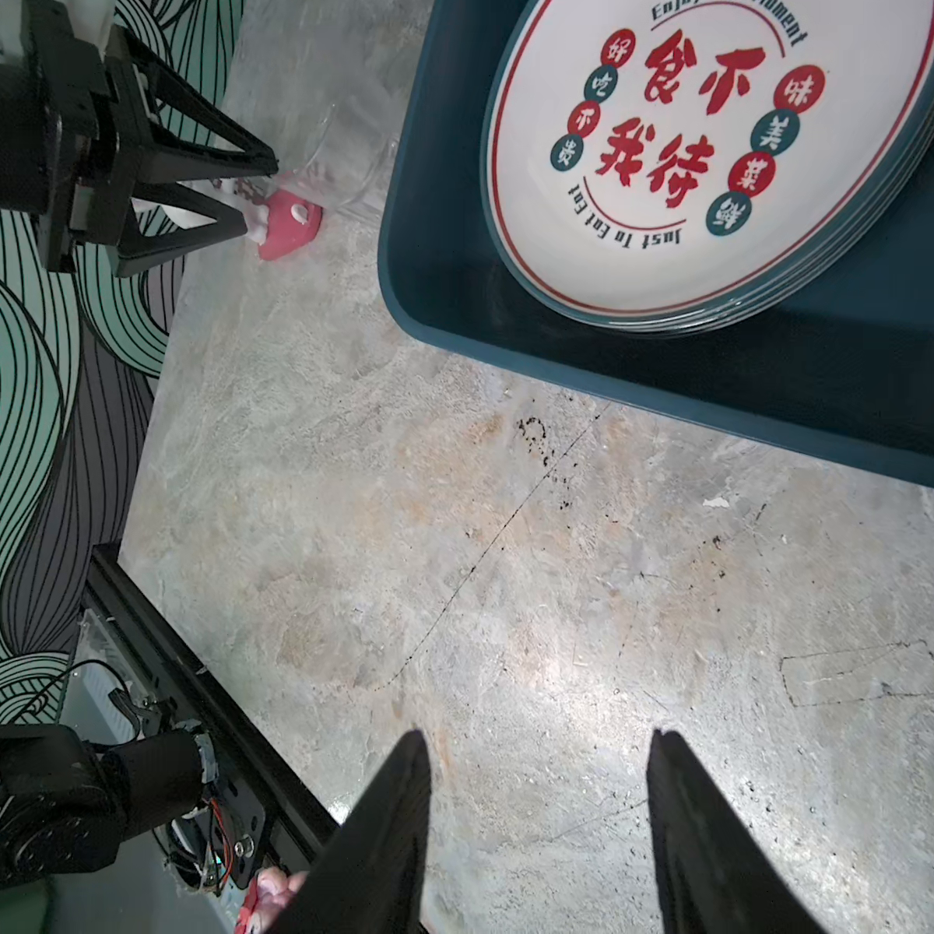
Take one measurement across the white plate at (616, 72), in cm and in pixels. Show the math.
Actual size: about 17.9 cm
Edge pixels: (484, 161), (879, 161)
Size in pixels = 879 - 484 = 395 px
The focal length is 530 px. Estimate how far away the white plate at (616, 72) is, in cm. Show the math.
Depth = focal length * actual size / size in pixels = 530 * 17.9 / 395 = 24.0 cm
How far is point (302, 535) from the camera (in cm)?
40.5
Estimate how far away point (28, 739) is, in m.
0.352
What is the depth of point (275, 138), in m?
0.469
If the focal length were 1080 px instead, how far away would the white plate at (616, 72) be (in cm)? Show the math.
Depth = focal length * actual size / size in pixels = 1080 * 17.9 / 395 = 48.9 cm
